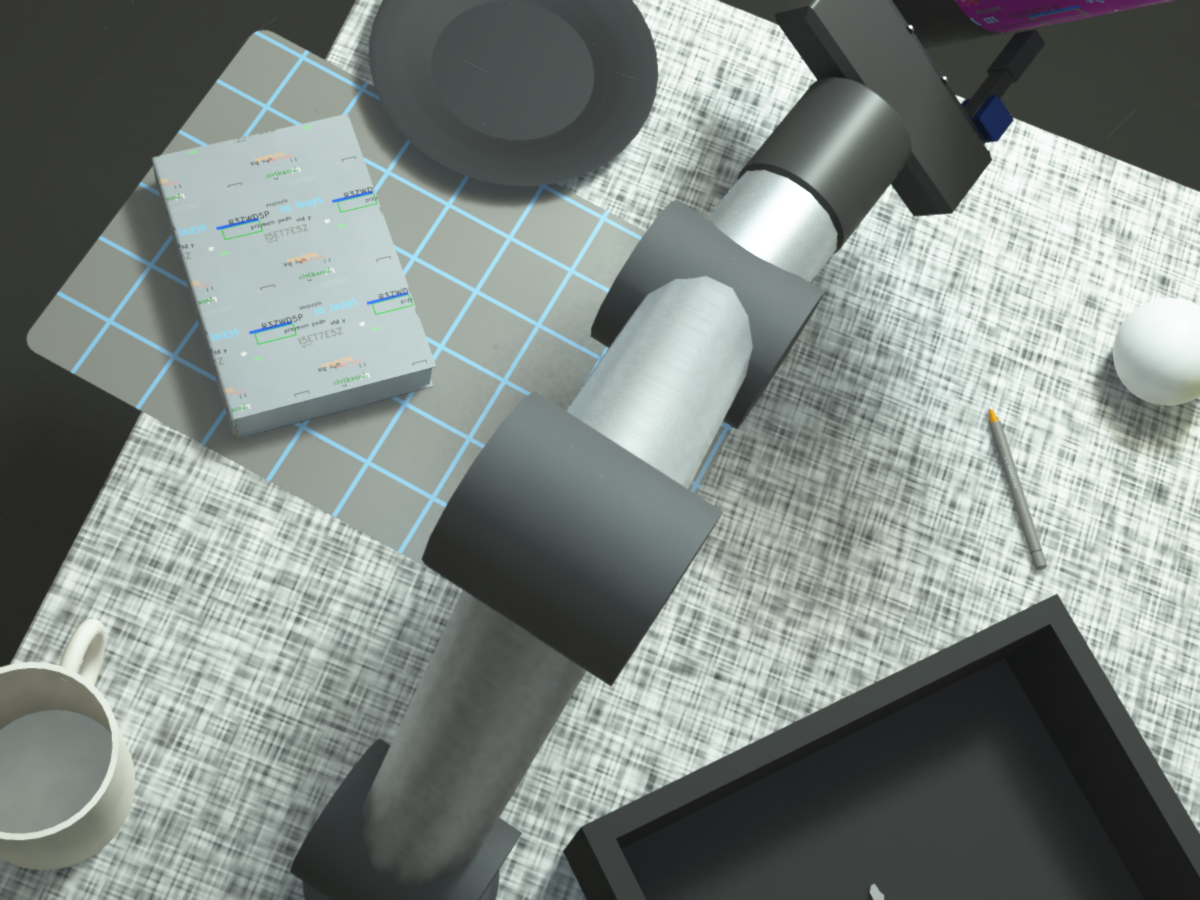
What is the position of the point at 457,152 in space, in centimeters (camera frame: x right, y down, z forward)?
(-8.9, -18.5, 113.5)

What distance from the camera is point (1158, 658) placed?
3.582ft

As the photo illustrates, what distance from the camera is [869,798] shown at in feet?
3.381

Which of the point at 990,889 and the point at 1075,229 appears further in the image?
the point at 1075,229

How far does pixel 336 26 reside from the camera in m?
1.967

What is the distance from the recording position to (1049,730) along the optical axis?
1058mm

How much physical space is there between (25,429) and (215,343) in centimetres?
77.8

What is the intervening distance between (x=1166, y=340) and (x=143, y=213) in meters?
0.624

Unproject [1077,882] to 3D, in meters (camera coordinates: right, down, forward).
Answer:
(0.270, 0.245, 1.030)

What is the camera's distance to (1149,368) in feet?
3.637

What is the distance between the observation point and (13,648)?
1.670 m

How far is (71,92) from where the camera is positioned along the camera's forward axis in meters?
1.891

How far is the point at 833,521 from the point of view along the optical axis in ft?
3.590

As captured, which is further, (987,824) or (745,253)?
(987,824)

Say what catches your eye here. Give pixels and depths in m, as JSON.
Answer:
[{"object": "book", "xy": [292, 275], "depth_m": 1.069}, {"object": "mug", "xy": [61, 759], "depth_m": 0.973}]

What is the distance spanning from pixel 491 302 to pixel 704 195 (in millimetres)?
160

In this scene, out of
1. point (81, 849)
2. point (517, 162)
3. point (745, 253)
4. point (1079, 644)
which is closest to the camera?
point (745, 253)

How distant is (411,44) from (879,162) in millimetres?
389
